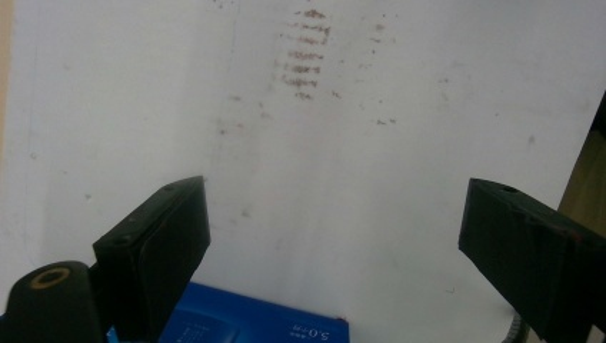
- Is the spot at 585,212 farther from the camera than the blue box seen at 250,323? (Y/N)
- Y
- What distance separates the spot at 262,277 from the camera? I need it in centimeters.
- 29.3 centimeters or so.
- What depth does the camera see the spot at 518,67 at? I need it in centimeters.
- Approximately 24.7 centimeters.
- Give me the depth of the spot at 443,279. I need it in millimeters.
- Depth: 279 millimeters.
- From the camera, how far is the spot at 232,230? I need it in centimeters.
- Maybe 28.9 centimeters.
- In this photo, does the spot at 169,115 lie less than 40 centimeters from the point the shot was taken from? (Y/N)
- Y
